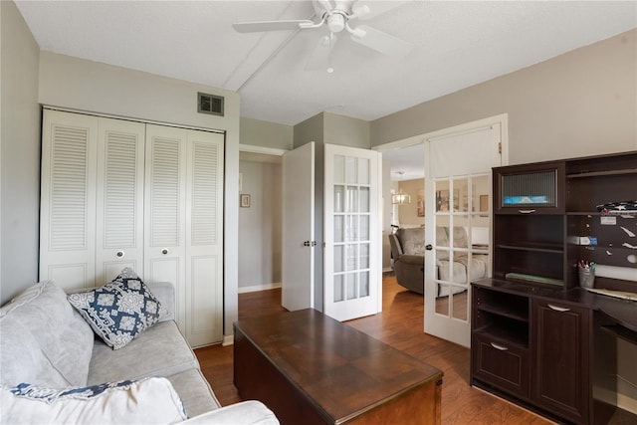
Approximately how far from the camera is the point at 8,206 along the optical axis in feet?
5.59

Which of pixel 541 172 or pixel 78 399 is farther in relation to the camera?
pixel 541 172

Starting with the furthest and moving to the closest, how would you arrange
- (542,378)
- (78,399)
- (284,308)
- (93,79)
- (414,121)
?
(284,308), (414,121), (93,79), (542,378), (78,399)

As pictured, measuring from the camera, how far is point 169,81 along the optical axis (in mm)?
2678

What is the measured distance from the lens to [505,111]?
2.54m

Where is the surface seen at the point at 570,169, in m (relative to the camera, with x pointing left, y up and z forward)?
(-1.73, 0.29, 2.05)

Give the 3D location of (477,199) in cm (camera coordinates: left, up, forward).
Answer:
(-146, 12, 276)

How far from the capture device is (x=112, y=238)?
8.14ft

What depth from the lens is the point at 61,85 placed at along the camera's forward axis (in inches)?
90.1

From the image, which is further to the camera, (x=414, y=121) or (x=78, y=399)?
(x=414, y=121)

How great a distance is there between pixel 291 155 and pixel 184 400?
9.66ft

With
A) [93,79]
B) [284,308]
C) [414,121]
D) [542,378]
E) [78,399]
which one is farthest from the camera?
[284,308]

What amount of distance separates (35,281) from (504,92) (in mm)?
3977

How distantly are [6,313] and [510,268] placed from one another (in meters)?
3.07

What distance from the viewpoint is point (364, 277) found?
148 inches

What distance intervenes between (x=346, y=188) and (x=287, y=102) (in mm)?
1204

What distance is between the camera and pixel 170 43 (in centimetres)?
215

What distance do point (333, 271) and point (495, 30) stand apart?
8.62ft

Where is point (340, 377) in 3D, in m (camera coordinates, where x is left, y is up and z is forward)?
(-0.11, -0.78, 1.41)

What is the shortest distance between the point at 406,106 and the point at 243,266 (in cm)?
340

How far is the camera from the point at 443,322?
3020 mm

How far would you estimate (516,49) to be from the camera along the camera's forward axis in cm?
217
